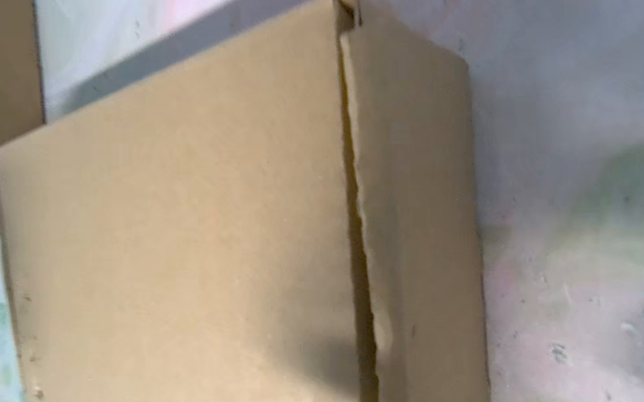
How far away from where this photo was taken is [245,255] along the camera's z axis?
0.409 ft

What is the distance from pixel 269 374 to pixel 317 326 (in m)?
0.025

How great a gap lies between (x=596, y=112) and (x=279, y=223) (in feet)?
0.279

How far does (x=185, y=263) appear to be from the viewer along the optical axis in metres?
0.146

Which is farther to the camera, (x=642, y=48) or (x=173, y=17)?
(x=173, y=17)

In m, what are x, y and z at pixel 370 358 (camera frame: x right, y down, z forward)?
(0.012, 0.035, 0.101)

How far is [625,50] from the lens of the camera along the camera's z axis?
0.106 metres

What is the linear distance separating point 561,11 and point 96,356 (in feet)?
0.703

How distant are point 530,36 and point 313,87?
0.208 feet

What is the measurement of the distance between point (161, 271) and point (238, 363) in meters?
0.045

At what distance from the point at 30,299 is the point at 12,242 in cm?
3.5

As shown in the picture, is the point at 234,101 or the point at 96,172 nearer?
the point at 234,101

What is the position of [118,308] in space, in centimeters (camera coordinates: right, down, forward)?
(-8.0, 4.1, 18.2)

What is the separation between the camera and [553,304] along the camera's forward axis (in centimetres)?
11.9

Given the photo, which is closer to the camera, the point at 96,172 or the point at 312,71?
the point at 312,71

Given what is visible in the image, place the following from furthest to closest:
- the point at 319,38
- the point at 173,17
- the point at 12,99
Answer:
the point at 12,99 → the point at 173,17 → the point at 319,38

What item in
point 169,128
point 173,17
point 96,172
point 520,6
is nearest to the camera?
point 520,6

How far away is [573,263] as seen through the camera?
116 millimetres

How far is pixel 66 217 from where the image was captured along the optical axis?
210 millimetres

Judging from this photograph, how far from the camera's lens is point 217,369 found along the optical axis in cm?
13.8

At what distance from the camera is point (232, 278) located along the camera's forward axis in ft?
0.425

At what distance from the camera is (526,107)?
0.122 meters

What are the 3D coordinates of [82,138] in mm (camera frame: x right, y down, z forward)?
(-96, -23, 192)
